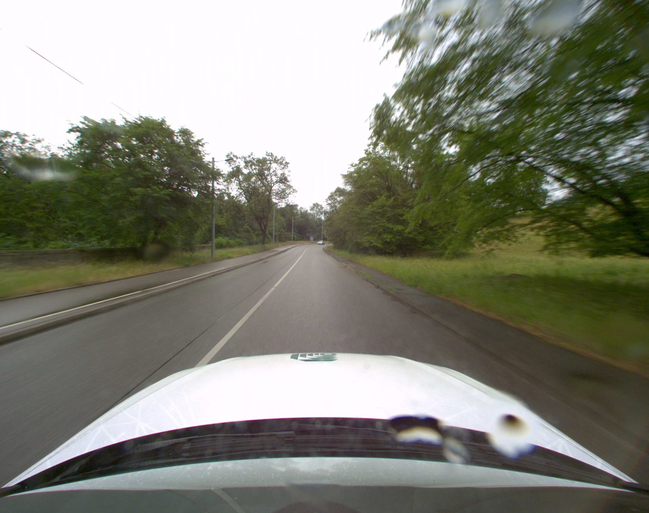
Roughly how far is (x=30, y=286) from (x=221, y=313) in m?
6.58

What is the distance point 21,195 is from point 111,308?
39.4m

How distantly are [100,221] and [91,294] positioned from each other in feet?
31.9

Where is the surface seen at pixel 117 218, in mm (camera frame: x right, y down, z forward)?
(-12540, -2289, 16311)

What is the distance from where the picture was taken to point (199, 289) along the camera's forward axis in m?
9.84

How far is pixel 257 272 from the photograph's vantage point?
15.9 meters

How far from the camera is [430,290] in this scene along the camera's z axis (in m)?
9.32

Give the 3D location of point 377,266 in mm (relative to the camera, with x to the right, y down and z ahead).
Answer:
(3100, 548, 16940)

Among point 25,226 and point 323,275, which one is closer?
point 323,275

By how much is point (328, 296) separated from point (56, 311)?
6.75 metres

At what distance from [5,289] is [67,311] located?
9.33ft

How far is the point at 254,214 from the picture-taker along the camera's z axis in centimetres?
4300

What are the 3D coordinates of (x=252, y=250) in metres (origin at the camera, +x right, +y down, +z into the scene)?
(-10.02, -0.86, 38.10)

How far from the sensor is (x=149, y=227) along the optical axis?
1633 centimetres

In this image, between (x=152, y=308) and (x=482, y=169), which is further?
(x=482, y=169)

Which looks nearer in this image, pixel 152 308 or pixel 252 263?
pixel 152 308

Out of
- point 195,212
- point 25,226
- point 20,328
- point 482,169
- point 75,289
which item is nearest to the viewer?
point 20,328

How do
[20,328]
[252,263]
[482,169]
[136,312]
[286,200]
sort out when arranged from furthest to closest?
[286,200] > [252,263] > [482,169] > [136,312] > [20,328]

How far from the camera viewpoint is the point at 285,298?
27.4ft

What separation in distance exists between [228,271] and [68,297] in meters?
8.69

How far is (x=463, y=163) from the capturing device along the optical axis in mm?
6616

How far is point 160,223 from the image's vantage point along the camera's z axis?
17.6 metres

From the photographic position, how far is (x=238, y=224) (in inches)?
2411
